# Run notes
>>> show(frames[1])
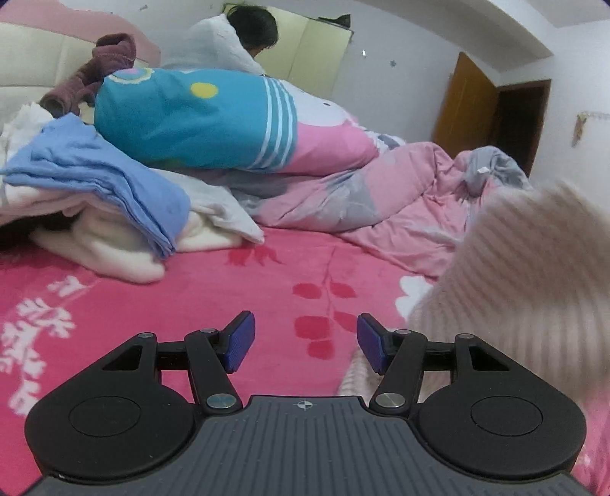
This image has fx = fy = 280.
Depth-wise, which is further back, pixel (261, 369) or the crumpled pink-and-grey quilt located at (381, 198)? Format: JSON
{"value": "crumpled pink-and-grey quilt located at (381, 198)"}
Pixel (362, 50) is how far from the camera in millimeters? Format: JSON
{"value_mm": 1981}
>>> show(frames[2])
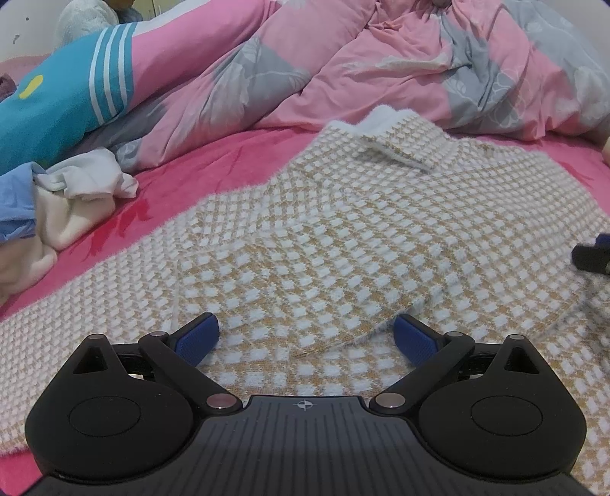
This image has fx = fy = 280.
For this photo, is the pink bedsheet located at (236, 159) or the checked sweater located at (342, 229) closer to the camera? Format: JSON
{"value": "checked sweater"}
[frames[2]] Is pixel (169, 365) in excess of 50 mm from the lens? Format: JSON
{"value": true}
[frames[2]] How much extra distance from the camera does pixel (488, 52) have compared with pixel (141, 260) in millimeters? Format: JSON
{"value_mm": 75}
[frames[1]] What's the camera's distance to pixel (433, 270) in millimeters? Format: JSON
{"value_mm": 606}
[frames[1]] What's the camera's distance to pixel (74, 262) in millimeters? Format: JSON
{"value_mm": 250}
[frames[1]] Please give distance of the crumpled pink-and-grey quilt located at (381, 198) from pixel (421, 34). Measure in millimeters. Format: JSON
{"value_mm": 2346}
